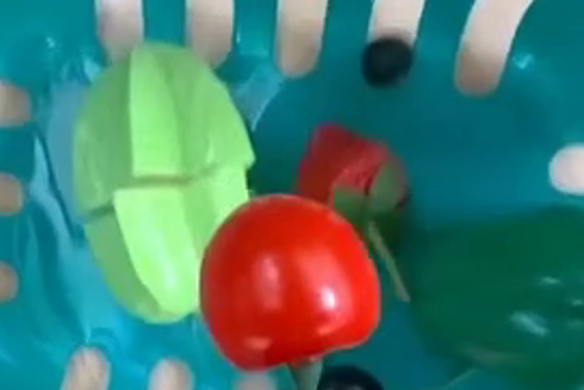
Q: Is the claim 'the dark green pepper near (524, 302) is not on the left side of the photo' correct?
A: Yes.
Q: Which should a helper touch first if told to work through the objects from left to right in this photo, the red cherry near (289, 279) or the dark green pepper near (524, 302)?
A: The red cherry.
Q: If a gripper carried one of them right in front of its camera, which would leave less of the scene visible, the dark green pepper near (524, 302) or the red cherry near (289, 279)?
A: The dark green pepper.
Q: If both were moved onto an empty tray, which would take up more of its surface, the dark green pepper near (524, 302) or the red cherry near (289, 279)?
A: The dark green pepper.
